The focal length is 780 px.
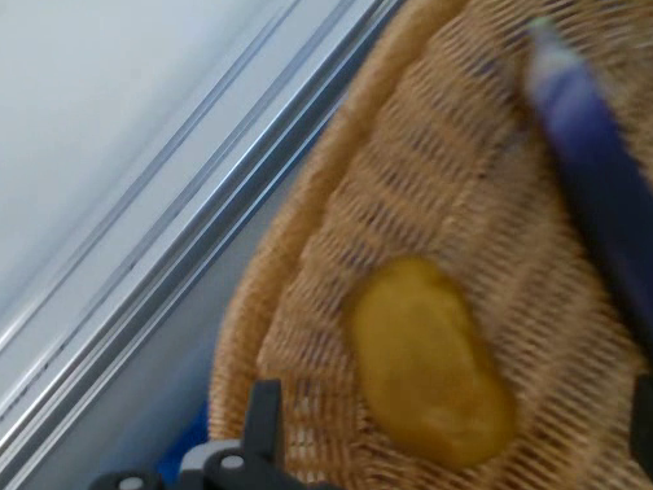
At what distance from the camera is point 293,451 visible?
0.347m

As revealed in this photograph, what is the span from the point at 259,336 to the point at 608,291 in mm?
149

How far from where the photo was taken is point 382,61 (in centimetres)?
34.7

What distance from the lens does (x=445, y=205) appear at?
0.375 meters

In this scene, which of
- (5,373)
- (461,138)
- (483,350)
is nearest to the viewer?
(483,350)

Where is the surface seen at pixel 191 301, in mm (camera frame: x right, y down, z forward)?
(-84, 35, 485)

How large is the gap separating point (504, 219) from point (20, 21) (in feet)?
0.901

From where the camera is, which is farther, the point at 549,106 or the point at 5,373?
the point at 5,373

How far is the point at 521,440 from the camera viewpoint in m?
0.343

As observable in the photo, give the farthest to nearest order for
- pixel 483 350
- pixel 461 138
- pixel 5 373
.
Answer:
pixel 5 373 → pixel 461 138 → pixel 483 350

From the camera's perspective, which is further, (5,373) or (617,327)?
(5,373)

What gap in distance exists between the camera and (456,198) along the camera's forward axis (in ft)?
1.232

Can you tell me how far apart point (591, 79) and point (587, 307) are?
10.0 cm

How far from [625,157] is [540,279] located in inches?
2.52

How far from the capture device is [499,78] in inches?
14.85

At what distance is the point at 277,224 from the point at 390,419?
9.4 cm

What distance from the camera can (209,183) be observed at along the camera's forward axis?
1.516 feet

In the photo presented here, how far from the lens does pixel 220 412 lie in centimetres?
31.2

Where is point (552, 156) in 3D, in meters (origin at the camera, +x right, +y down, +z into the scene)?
(0.101, -0.040, 0.355)

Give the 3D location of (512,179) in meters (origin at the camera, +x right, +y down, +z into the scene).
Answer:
(0.088, -0.031, 0.376)

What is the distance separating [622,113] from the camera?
376 mm

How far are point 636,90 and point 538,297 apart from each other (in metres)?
0.110
